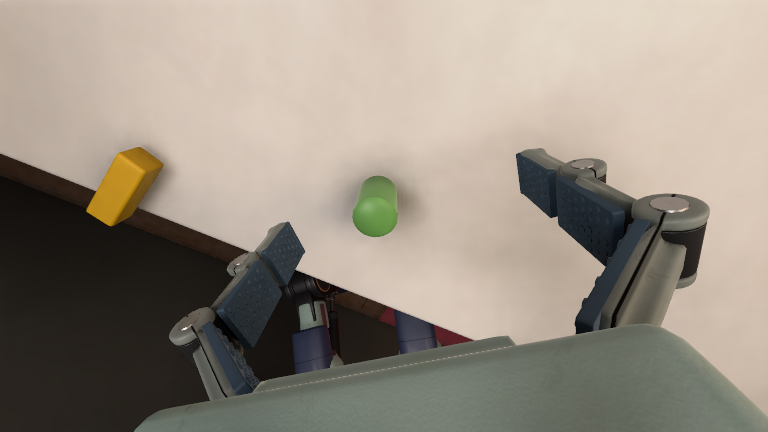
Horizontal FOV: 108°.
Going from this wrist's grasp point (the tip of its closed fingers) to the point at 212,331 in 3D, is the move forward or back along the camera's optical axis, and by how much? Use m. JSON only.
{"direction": "back", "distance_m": 0.069}

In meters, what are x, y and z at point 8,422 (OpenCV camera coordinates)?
(-0.845, 0.465, 0.630)

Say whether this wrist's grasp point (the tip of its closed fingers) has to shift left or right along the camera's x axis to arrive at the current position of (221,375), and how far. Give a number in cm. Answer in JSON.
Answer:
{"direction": "left", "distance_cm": 5.7}

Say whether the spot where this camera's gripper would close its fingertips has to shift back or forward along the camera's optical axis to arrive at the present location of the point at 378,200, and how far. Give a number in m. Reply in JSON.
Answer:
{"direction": "forward", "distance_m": 0.045}

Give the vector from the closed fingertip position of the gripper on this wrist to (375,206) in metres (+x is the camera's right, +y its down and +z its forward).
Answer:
(-0.016, -0.002, 0.044)

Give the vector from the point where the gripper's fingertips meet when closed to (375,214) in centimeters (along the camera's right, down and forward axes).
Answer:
(-1.6, 0.4, 4.8)

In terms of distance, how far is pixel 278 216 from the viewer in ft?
0.930

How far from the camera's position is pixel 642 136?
0.773 ft

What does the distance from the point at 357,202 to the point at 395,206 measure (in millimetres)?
31

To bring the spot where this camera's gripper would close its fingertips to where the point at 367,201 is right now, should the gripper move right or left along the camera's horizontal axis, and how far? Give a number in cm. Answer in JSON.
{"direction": "left", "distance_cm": 2.2}

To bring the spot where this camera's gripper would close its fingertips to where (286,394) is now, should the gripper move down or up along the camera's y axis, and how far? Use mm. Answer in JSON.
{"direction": "down", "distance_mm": 36}

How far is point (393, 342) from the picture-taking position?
1.317 m

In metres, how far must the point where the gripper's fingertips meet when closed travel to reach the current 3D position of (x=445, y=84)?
0.119

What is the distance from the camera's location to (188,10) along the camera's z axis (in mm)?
206

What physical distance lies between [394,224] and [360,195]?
3.7 centimetres

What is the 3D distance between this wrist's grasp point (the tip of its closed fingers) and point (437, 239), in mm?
131

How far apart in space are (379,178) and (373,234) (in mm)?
56

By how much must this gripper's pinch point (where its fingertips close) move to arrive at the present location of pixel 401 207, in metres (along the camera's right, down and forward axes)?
(0.007, -0.003, 0.104)

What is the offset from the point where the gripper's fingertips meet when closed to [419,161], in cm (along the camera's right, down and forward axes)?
(2.2, -4.4, 8.2)

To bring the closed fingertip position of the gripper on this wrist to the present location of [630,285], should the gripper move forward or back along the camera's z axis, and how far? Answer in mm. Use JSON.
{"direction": "back", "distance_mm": 105}
